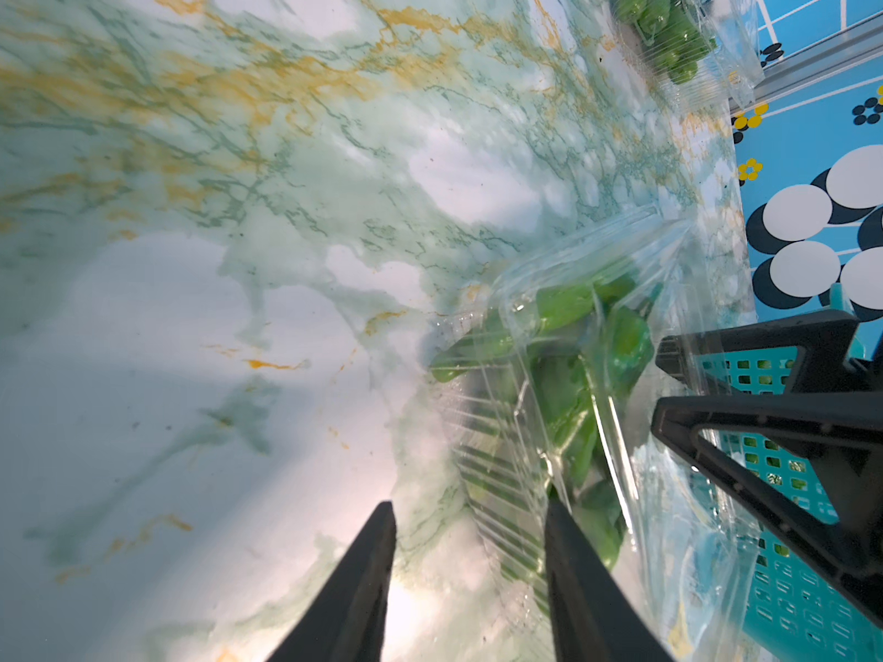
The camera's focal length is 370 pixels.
If the end effector wanted to touch the teal basket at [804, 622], how should it shift along each of its own axes in centimetres? Answer in a sentence.
=> You'd move 21.8 centimeters to the right, 18.7 centimeters down and 6.5 centimeters forward.
